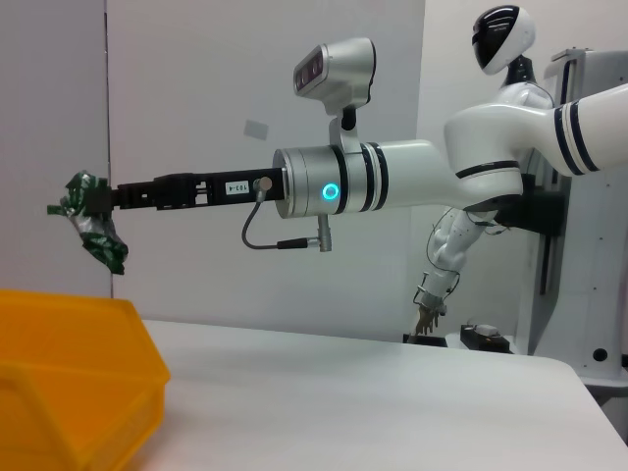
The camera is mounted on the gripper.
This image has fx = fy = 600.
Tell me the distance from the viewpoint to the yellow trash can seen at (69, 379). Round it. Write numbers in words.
fifty centimetres
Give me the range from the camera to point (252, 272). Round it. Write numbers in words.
eighty centimetres
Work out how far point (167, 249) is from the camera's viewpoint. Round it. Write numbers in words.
eighty-one centimetres
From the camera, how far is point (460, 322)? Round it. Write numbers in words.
two hundred fifty-eight centimetres
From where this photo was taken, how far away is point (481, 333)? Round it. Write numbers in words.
two hundred ten centimetres
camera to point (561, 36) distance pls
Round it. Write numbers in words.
two hundred thirty-two centimetres
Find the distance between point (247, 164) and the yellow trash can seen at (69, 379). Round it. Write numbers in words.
thirty-seven centimetres
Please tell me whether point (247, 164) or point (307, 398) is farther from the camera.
point (247, 164)
